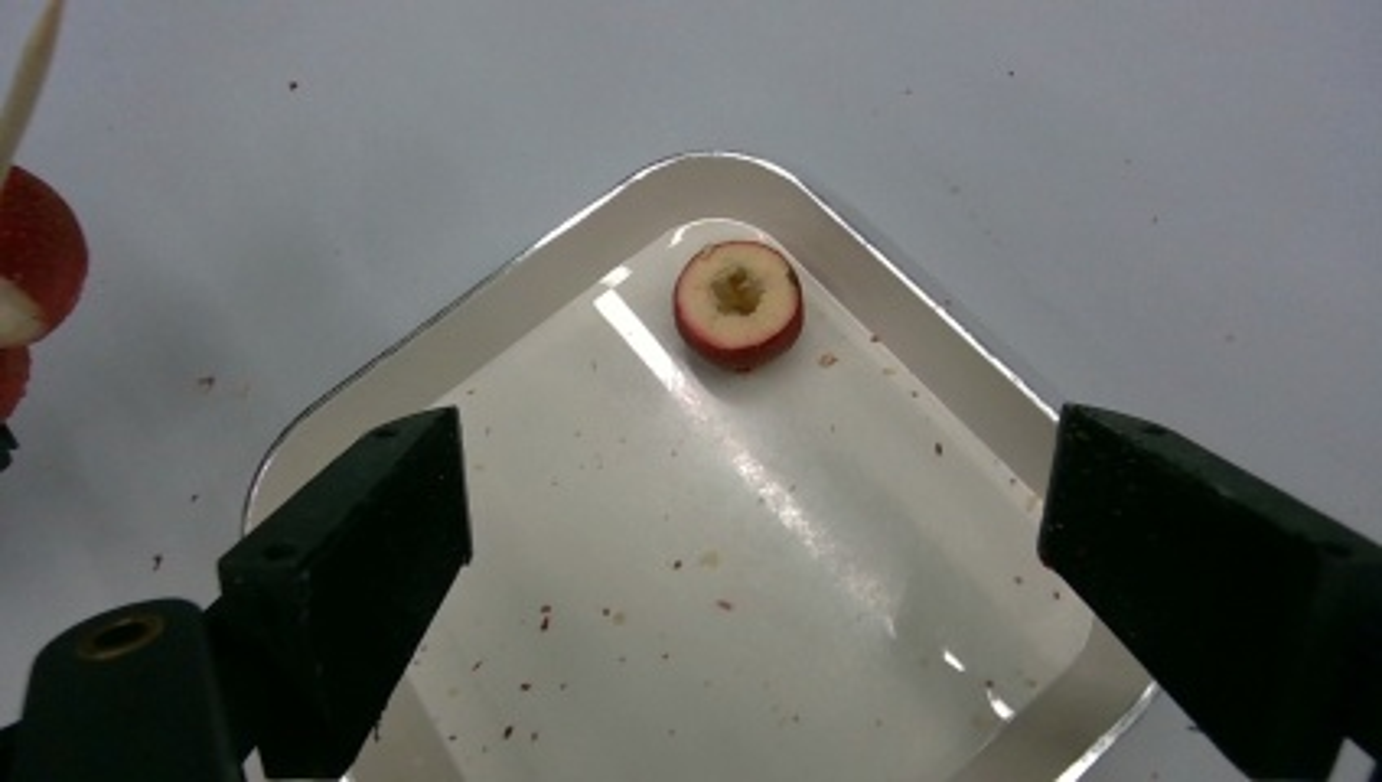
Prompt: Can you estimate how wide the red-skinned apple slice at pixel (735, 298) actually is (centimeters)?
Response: About 2.8 cm, judging by the image.

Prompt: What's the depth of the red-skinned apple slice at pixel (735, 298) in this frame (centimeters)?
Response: Close to 15.9 cm.

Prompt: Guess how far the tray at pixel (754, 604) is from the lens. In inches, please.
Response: I'd say 5.9 in.

